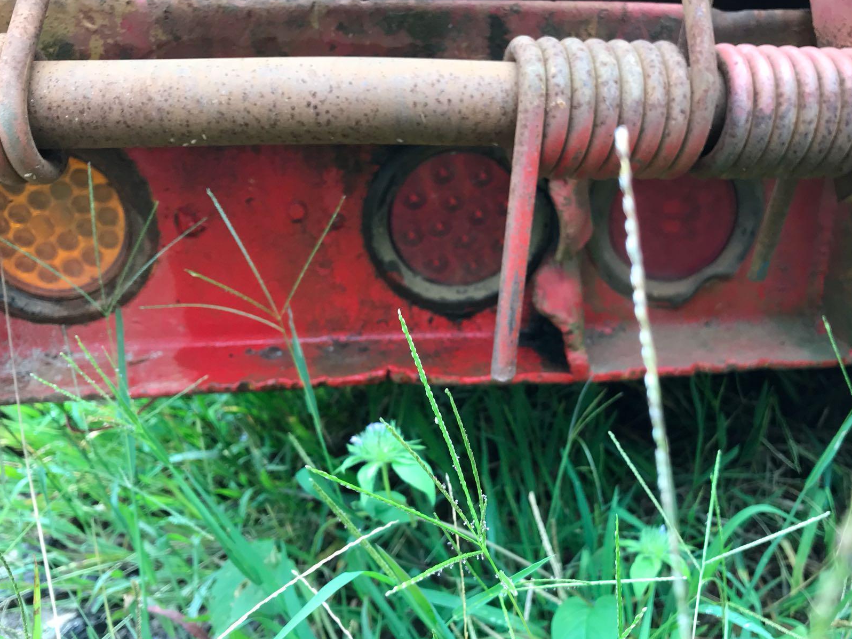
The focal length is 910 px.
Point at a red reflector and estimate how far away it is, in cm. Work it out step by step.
Position in the image: (677, 224)
Endpoints: (612, 245), (737, 205)
Size in pixels = sqrt((737 - 612)**2 + (245 - 205)**2) = 131 px
True size ~ 9.5 cm
Depth = focal length * true size / size in pixels = 910 * 9.5 / 131 = 66.0 cm
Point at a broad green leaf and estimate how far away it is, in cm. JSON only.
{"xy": [584, 633], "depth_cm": 51.1}
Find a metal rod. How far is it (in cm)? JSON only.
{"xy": [335, 102], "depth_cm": 45.2}
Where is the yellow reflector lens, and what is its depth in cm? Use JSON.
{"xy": [52, 232], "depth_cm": 60.2}
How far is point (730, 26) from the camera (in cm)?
57.6
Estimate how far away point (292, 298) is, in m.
0.653
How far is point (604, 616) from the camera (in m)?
0.523
